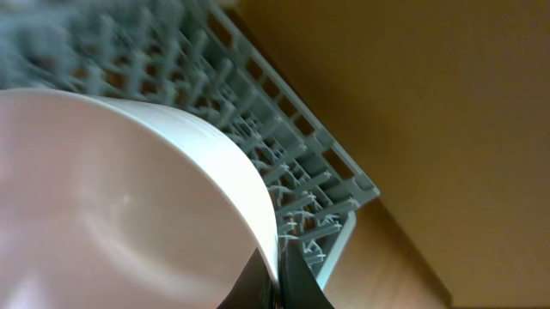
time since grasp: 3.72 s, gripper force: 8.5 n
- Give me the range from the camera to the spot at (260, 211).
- 91 millimetres
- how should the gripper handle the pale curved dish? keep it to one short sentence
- pinch it gently by the rim and keep it clear of the rack as it moves.
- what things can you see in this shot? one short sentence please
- a pale round bowl-like dish, a grey-green slotted rack, a brown surface and dark gripper tips at the bottom.
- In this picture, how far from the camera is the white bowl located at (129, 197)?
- 141 millimetres
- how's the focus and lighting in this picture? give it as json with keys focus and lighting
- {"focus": "soft and blurry", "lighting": "dim on the brown surface, brighter on the pale dish"}
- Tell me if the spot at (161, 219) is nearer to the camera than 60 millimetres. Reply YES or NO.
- NO
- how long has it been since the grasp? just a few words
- 3.72 s
